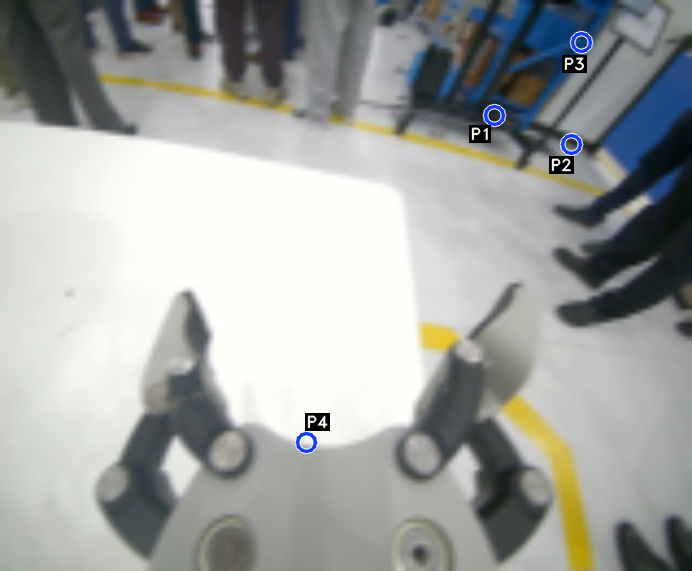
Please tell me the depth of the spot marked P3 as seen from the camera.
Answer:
1.69 meters.
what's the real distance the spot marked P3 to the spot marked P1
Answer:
0.90 meters.
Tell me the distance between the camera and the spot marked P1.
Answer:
1.85 meters.
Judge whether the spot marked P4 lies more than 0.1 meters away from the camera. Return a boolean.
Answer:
True
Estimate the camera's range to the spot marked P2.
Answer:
2.36 meters.
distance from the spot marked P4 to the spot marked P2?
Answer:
3.49 meters.
